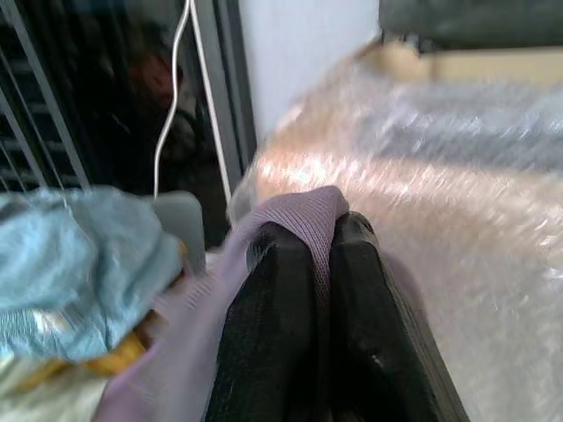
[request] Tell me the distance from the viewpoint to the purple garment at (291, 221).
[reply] around 8 centimeters
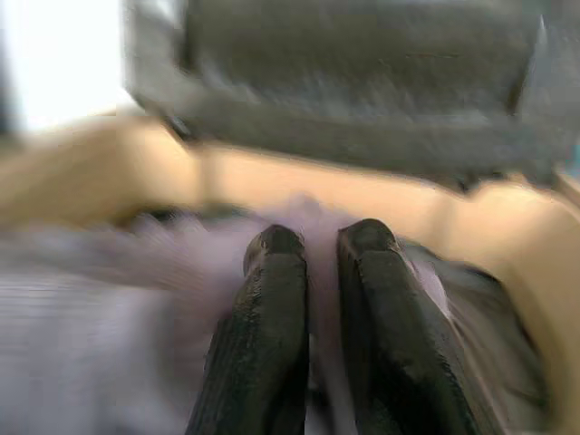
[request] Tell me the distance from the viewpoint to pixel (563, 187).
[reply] around 30 centimeters
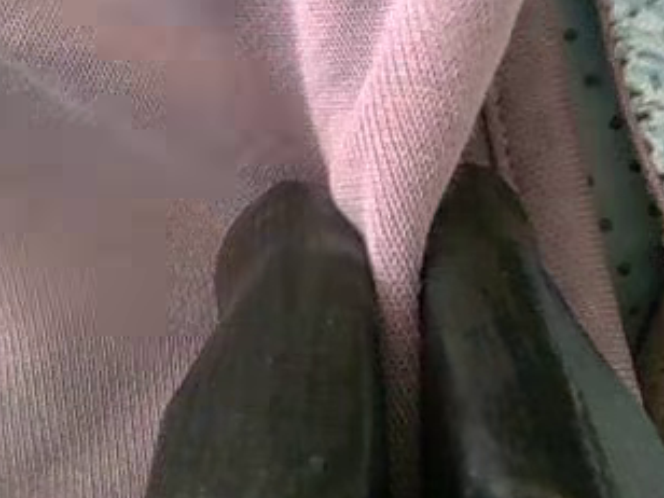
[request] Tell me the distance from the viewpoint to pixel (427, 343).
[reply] around 6 centimeters
